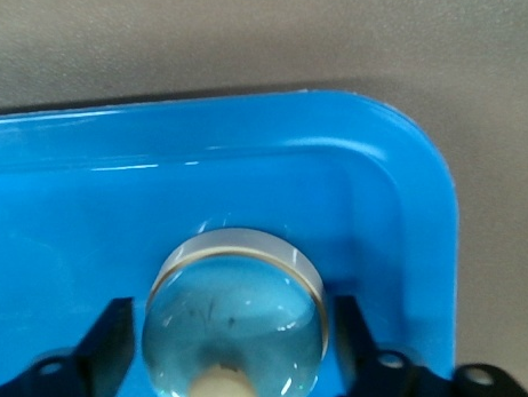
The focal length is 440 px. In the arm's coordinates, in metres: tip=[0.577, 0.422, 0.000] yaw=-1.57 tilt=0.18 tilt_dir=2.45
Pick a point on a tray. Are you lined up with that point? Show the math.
Tray: at (37, 217)
Where the gripper would land: (232, 312)
Offset right in the picture ≈ -0.072 m
Offset up in the picture ≈ 0.036 m
Picture right, in the arm's axes = (cos(yaw), sin(yaw)) = (cos(-1.57), sin(-1.57)) = (0.001, -1.000)
Picture up, in the arm's axes = (-sin(yaw), cos(yaw)) = (1.000, 0.001)
Move = offset right · picture right + offset up · picture up = -0.072 · (0.001, -1.000) + 0.036 · (1.000, 0.001) = (0.036, 0.072) m
New position = tip + move = (0.577, 0.422) + (0.036, 0.072) = (0.613, 0.494) m
Distance to move = √(0.036² + 0.072²) = 0.080 m
Lined up (within 0.02 m)? 0.080 ≥ 0.02, so no
